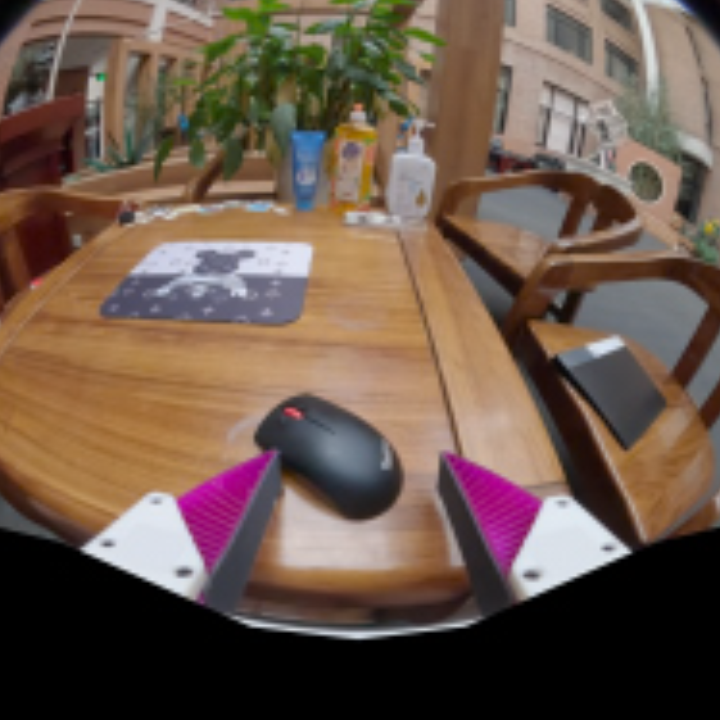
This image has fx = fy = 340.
Need depth of pixel (248, 267) from the camera. Use mm. Use a full sentence. The z-distance from the camera to pixel (248, 267) is 402 mm.
Camera distance of the wooden table at (102, 386)? Use mm. Use a full sentence. The wooden table at (102, 386) is at a depth of 230 mm.
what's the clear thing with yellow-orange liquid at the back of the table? a bottle, probably liquid soap
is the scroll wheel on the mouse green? No, the scroll wheel is red.
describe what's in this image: A gripper with magenta-lined fingers faces a wooden table holding a computer mouse, a patterned mouse pad and some bottles, with wooden chairs, a leafy plant and buildings around it.
Checking: how far is the wooden table at (102, 386) from the black computer mouse at (329, 452)? Use mm. Use a full sentence. A string stretched from the wooden table at (102, 386) to the black computer mouse at (329, 452) would measure 213 mm.
